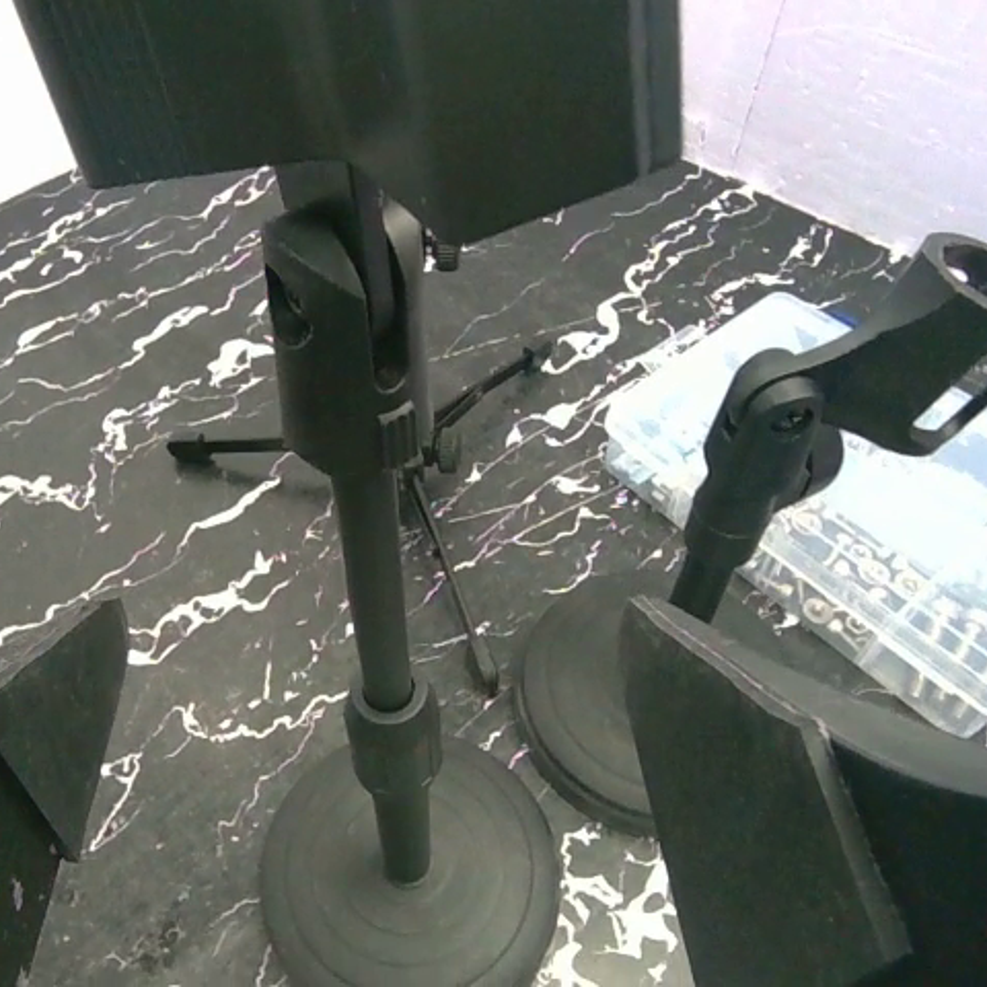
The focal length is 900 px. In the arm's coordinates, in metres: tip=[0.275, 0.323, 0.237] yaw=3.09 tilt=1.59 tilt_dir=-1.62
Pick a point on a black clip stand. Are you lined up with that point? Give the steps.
Black clip stand: at (389, 909)
Going straight down, the gripper lands at: (408, 954)
Gap right in the picture ≈ -0.007 m
Gap up in the picture ≈ 0.013 m
Picture right, in the arm's axes = (cos(yaw), sin(yaw)) = (cos(3.09), sin(3.09)) = (-0.999, 0.052)
Picture up, in the arm's axes = (-sin(yaw), cos(yaw)) = (-0.052, -0.999)
Move = gap right × picture right + gap up × picture up = -0.007 × (-0.999, 0.052) + 0.013 × (-0.052, -0.999) = (0.006, -0.013) m
New position = tip + move = (0.275, 0.323) + (0.006, -0.013) = (0.281, 0.310) m
Distance to move = √(0.006² + (-0.013)²) = 0.014 m
Lined up (within 0.02 m)? 0.014 < 0.02, so yes
